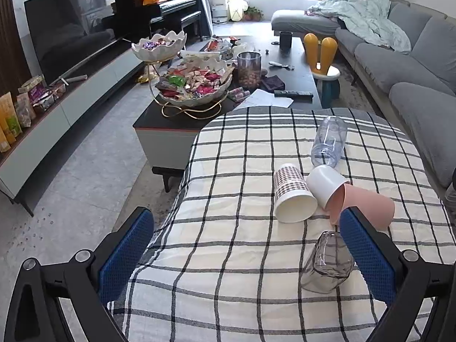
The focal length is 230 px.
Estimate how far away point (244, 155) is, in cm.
50.1
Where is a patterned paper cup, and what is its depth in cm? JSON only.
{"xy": [295, 204], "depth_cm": 34.6}
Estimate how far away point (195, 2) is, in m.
2.73
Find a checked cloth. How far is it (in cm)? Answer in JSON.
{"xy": [213, 297], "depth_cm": 26.7}
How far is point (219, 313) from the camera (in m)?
0.25
